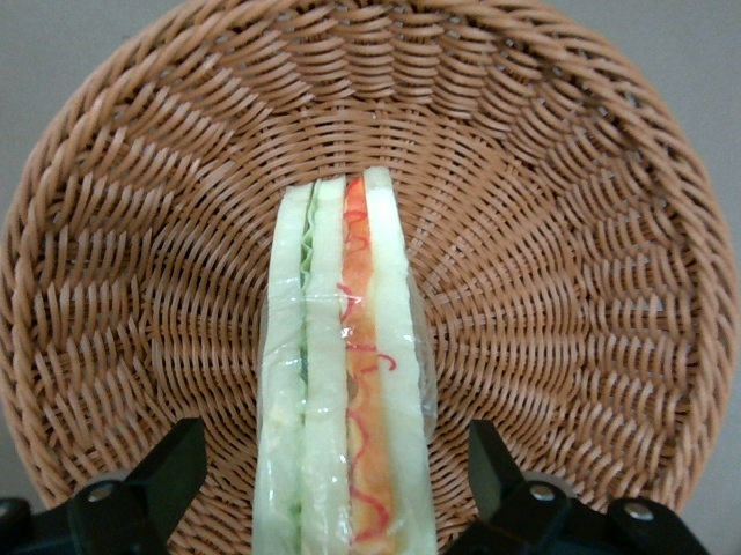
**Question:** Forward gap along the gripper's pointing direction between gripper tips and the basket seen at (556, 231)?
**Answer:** Close to 6 centimetres.

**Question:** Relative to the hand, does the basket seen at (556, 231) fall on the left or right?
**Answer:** I'm going with right.

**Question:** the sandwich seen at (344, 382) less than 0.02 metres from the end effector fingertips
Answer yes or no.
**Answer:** No

